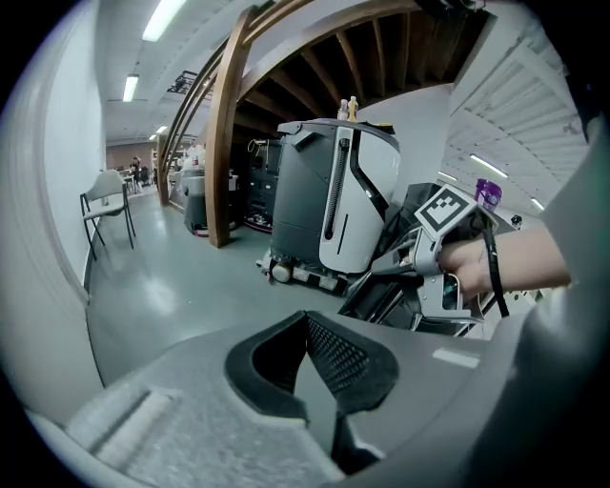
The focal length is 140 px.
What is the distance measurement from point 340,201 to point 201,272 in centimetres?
109.3

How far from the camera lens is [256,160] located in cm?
140.0

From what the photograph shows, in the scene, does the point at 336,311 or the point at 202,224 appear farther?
the point at 202,224

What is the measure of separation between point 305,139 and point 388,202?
1.786 feet

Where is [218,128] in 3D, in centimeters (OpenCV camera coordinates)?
(-62.7, -84.7, 80.0)

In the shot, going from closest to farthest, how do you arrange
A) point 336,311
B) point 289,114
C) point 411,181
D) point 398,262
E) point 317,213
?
point 398,262 < point 317,213 < point 336,311 < point 289,114 < point 411,181

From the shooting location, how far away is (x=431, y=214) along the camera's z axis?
0.489 ft

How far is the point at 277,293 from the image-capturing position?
0.937 m

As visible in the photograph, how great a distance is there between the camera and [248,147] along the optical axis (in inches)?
52.76

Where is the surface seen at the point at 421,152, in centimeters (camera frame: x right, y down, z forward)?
(146.8, -113.8, 131.8)

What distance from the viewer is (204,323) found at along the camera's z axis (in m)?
0.642

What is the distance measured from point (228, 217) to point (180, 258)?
0.563 metres

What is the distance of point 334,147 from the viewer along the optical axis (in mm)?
614

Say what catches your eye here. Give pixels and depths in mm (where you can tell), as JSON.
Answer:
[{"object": "chair", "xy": [106, 206]}, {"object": "slanting wooden beam", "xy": [224, 143], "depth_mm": 897}]

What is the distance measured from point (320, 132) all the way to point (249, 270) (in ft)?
3.375

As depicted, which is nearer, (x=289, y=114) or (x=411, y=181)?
(x=289, y=114)

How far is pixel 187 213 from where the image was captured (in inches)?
50.84

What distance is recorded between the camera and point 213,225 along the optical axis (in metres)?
1.155
